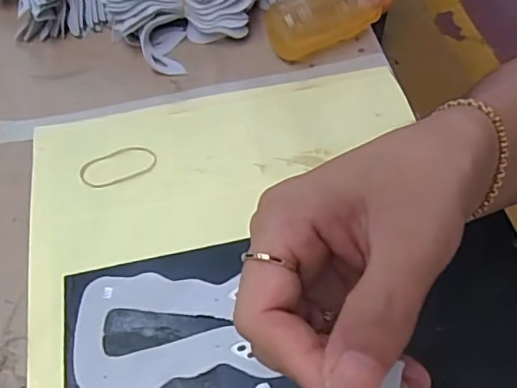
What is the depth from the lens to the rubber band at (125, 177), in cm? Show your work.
Edge pixels: (80, 180), (155, 153)
Physical span across the line of sight ≈ 6.4 cm
Span in pixels = √((155 − 80)² + (180 − 153)²) = 80 px
Focal length ≈ 540 px
Depth = focal length × physical span / span in pixels = 540 × 6.4 / 80 = 43.2 cm
